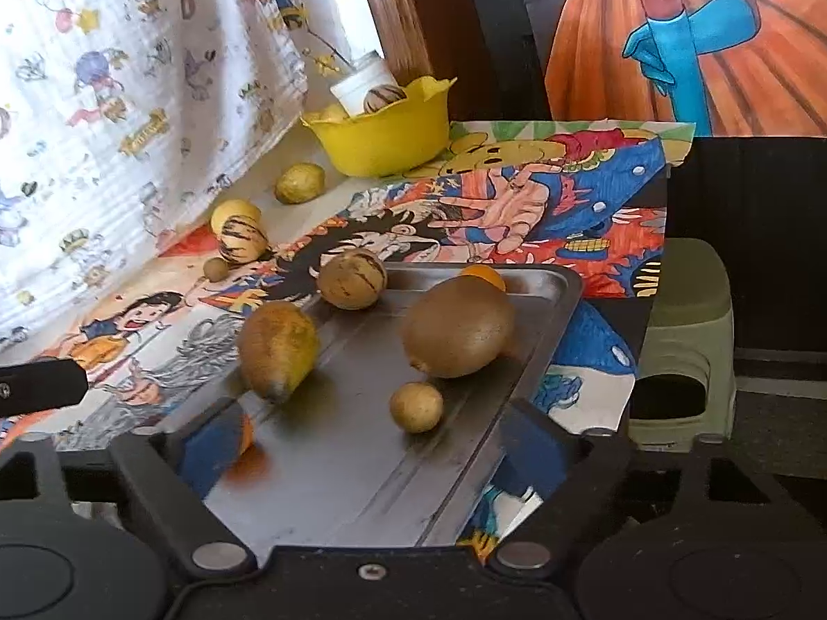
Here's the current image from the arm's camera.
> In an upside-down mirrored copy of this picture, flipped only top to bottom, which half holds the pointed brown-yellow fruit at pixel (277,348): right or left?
left
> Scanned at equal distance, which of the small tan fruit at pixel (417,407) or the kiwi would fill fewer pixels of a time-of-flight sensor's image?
the small tan fruit
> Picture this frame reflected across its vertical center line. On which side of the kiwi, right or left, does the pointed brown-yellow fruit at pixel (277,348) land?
right
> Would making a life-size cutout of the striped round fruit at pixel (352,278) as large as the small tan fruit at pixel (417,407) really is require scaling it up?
no
